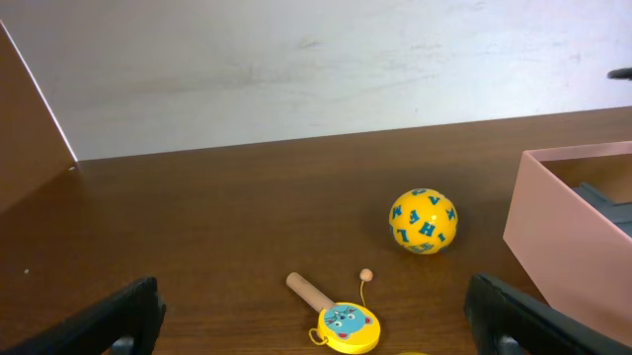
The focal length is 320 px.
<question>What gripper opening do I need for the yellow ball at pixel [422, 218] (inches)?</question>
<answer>Close to 2.6 in.</answer>
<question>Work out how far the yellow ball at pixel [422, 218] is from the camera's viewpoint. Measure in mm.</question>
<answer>Roughly 314 mm.</answer>
